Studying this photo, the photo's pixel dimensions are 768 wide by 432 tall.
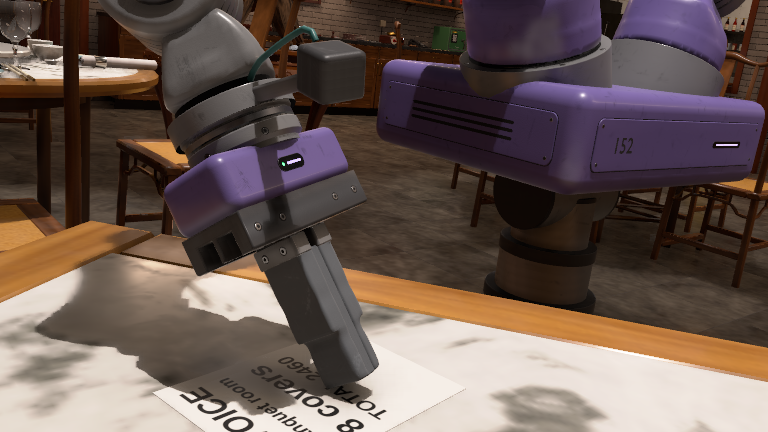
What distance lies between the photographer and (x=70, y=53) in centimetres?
130.0

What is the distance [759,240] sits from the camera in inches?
141.03

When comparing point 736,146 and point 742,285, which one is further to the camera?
point 742,285

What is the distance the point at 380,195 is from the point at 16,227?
9.369 feet

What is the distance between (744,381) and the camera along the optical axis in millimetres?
453

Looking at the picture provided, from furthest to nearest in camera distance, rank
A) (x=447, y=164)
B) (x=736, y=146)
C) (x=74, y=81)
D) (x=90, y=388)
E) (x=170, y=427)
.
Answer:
1. (x=447, y=164)
2. (x=74, y=81)
3. (x=736, y=146)
4. (x=90, y=388)
5. (x=170, y=427)

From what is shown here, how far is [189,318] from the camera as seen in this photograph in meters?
0.448

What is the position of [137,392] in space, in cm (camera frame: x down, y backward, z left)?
(9.0, -35.5, 12.6)

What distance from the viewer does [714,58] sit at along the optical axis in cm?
82.9

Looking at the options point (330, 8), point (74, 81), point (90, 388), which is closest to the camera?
point (90, 388)

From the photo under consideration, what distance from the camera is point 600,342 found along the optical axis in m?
0.487

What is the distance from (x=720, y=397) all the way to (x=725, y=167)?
459 mm

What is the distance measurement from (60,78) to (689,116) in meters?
1.504

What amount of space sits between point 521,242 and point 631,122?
0.782 ft

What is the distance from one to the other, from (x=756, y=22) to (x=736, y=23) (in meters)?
5.928

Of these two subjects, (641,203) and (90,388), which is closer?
(90,388)

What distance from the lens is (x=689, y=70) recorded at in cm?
80.7

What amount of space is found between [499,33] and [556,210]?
0.774 feet

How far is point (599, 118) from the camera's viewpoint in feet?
2.056

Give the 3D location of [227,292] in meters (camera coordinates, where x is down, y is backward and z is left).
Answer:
(0.055, -0.498, 0.113)

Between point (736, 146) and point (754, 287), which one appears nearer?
point (736, 146)

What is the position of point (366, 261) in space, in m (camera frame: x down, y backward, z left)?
(0.196, -2.983, 0.075)

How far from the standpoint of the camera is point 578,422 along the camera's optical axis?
0.377 m
